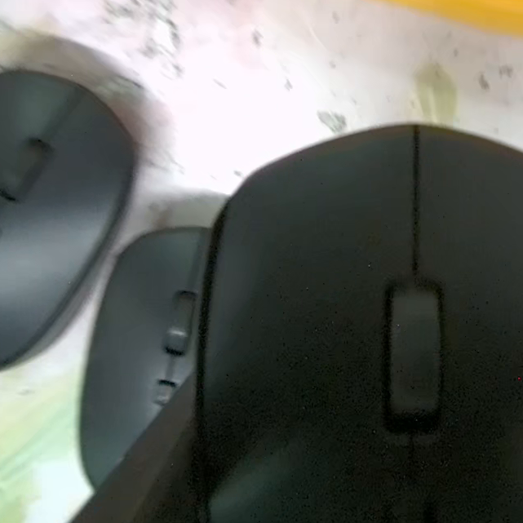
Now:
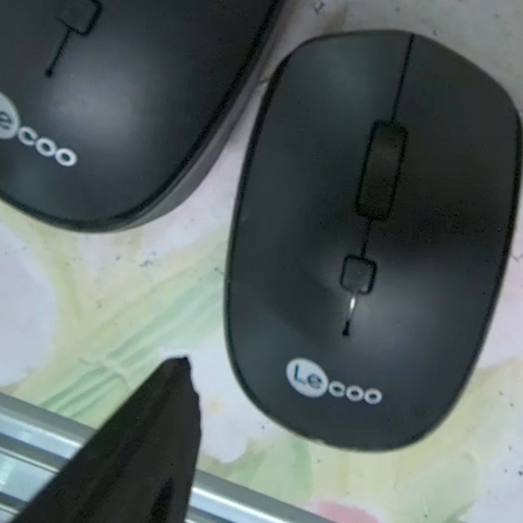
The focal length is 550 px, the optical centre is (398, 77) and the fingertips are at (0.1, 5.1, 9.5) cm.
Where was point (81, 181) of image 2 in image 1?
out of view
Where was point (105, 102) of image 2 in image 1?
out of view
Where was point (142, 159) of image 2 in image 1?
[23, 322]
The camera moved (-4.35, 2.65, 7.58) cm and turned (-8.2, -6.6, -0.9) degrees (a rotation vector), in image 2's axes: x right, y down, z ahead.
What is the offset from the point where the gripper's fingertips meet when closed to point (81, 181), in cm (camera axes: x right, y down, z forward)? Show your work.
In image 1: out of view, so can't triangulate
Depth by eye ≈ 10.7 cm
Right of the camera = (x − centre x) × depth / focal length = (81 − 398) × 10.7 / 550 = -6.2 cm
Down from the camera = (y − centre y) × depth / focal length = (181 − 77) × 10.7 / 550 = 2.0 cm
From the fingertips = (right, down, depth) − fingertips = (-6.2, 2.0, 10.7) − (0.1, 5.1, 9.5) = (-6.3, -3.1, 1.2) cm
If I closed now, would that point be between the fingertips? no
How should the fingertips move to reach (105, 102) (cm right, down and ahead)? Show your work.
In image 1: out of view, so can't triangulate
Depth by eye ≈ 10.1 cm
Right of the camera = (x − centre x) × depth / focal length = (105 − 398) × 10.1 / 550 = -5.4 cm
Down from the camera = (y − centre y) × depth / focal length = (102 − 77) × 10.1 / 550 = 0.5 cm
From the fingertips = (right, down, depth) − fingertips = (-5.4, 0.5, 10.1) − (0.1, 5.1, 9.5) = (-5.5, -4.6, 0.6) cm
If I closed now, would that point be between the fingertips? no
